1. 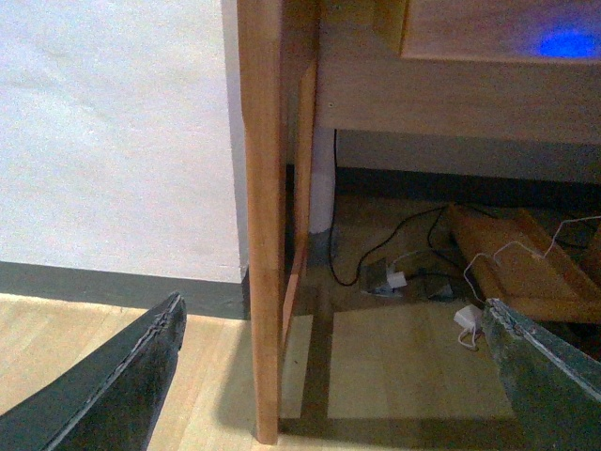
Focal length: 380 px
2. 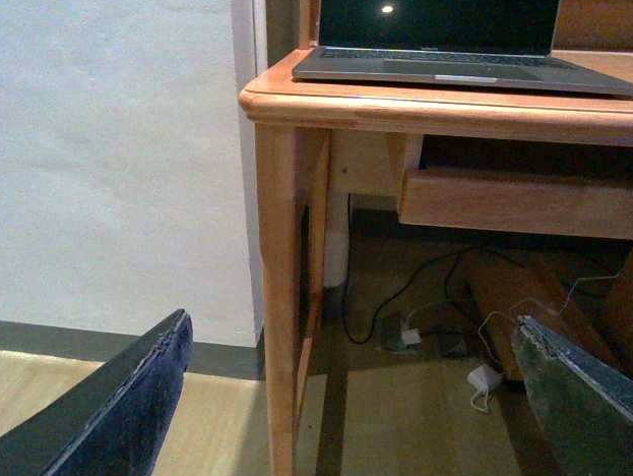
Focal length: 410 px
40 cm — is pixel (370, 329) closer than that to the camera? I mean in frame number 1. No
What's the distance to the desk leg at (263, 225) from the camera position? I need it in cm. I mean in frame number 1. 40.5 cm
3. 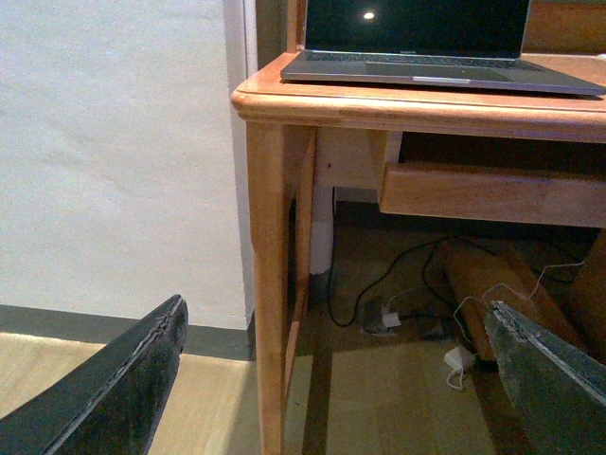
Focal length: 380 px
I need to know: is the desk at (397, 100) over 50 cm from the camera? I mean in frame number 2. No
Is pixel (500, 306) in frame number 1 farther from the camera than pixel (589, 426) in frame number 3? Yes
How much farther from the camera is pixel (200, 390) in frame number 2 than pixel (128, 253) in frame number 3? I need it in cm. 12.4 cm
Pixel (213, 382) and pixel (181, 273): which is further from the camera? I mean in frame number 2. Pixel (213, 382)
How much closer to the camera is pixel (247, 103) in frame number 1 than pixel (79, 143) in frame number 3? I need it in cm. 34.9 cm
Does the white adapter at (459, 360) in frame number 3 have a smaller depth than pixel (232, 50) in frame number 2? No
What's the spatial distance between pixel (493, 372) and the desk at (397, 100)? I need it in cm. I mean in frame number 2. 89.9 cm
